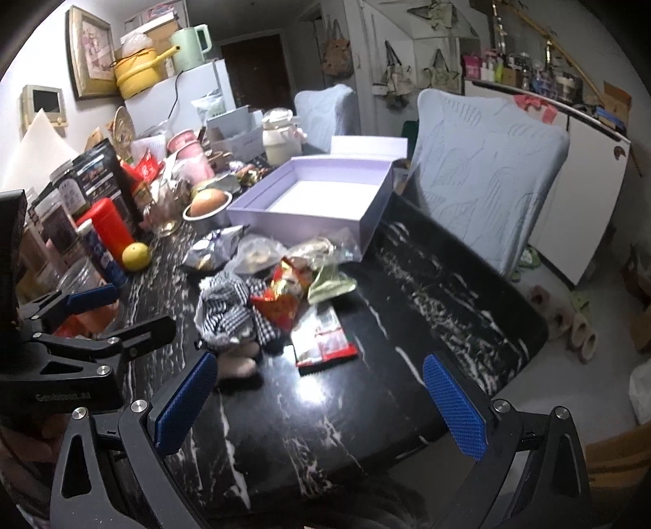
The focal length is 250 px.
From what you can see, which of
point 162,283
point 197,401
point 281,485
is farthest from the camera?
point 162,283

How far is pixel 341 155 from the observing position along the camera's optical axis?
0.667 m

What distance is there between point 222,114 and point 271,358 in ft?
2.579

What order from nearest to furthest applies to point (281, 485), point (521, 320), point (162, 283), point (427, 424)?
point (281, 485), point (427, 424), point (521, 320), point (162, 283)

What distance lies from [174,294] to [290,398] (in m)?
0.248

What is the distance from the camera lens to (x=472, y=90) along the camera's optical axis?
1080mm

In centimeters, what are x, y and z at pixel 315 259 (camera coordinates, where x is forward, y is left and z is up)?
(28.9, 0.6, 2.1)

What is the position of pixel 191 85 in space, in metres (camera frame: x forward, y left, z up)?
(0.775, 0.590, 0.879)

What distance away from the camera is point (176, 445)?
0.063 m

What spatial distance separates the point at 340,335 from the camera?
24.2 centimetres

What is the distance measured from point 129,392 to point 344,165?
530mm

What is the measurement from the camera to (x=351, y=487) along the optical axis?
0.147 metres

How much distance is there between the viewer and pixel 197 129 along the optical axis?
3.029 feet

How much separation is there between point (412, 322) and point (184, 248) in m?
0.413

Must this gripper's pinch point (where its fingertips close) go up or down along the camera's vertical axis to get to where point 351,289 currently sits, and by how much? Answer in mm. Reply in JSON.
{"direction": "up", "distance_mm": 25}

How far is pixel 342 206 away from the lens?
0.427 meters

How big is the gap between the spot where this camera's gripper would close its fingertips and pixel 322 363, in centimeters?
11.3

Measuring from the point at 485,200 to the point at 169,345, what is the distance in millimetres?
661

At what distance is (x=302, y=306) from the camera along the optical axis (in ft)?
0.900

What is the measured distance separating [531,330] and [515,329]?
0.025 m

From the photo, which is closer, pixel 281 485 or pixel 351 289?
pixel 281 485

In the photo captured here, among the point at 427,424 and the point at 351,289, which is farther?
the point at 351,289

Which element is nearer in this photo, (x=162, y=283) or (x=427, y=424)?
(x=427, y=424)

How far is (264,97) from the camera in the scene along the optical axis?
10.033 ft

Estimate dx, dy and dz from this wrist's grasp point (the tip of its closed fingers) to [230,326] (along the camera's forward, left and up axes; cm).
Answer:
(8.5, 8.3, -0.8)

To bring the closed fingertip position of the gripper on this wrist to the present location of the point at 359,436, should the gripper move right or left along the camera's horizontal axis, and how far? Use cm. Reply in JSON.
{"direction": "right", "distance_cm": 3.2}

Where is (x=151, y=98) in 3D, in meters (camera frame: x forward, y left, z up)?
(0.724, 0.772, 0.823)
